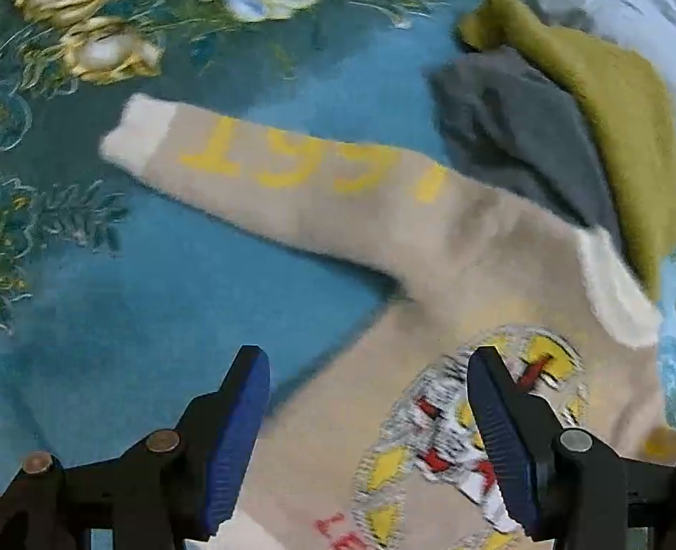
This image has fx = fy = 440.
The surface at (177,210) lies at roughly 0.345 meters from the camera.
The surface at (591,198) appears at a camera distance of 0.351 meters.
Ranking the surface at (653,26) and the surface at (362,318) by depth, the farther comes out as the surface at (653,26).
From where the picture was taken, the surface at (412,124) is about 0.405 meters away.
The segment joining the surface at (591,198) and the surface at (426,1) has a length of 0.303 meters.
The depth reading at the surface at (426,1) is 0.445 meters.
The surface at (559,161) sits 0.350 meters from the camera.
